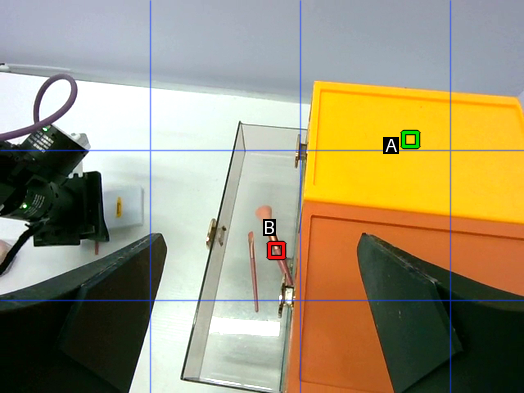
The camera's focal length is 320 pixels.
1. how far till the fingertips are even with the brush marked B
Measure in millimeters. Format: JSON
{"value_mm": 144}
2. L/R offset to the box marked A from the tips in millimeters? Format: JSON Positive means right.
{"right_mm": 156}
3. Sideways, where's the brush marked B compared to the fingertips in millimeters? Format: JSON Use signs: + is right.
{"right_mm": 22}
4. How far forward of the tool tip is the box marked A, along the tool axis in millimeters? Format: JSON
{"value_mm": 182}
